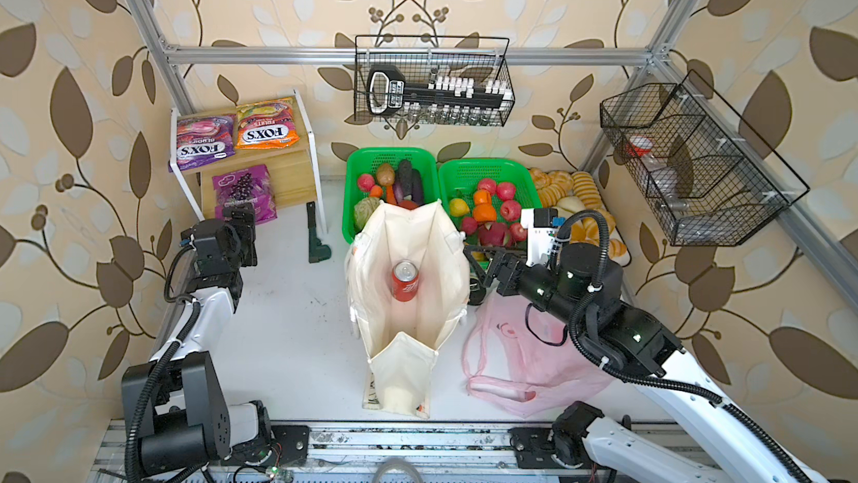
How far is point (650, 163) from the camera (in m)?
0.830
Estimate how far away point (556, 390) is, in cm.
75.6
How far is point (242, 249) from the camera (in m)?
0.758
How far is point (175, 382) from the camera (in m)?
0.456
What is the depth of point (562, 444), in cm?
65.7
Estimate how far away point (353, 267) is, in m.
0.732
